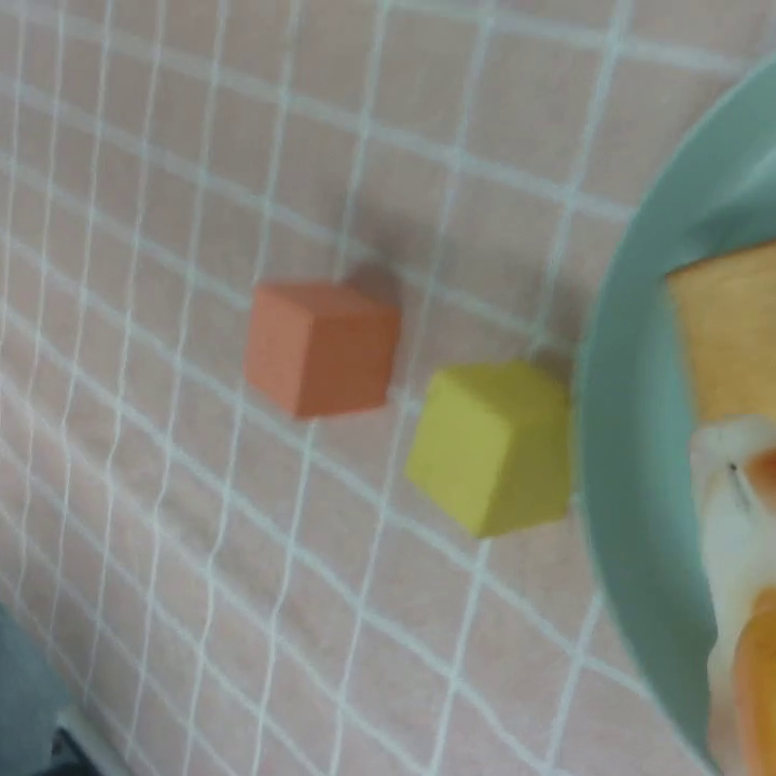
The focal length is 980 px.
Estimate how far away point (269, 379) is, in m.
0.318
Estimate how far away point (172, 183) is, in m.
0.419
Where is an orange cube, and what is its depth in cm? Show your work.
Position in the image: (322, 330)
Opposite edges: (248, 341), (393, 360)
Size in pixels = √((393 - 248)² + (360 - 341)²) = 146 px
Real size ≈ 4.8 cm
Depth = focal length · real size / size in pixels = 980 · 4.8 / 146 = 32.2 cm
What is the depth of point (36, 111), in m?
0.507
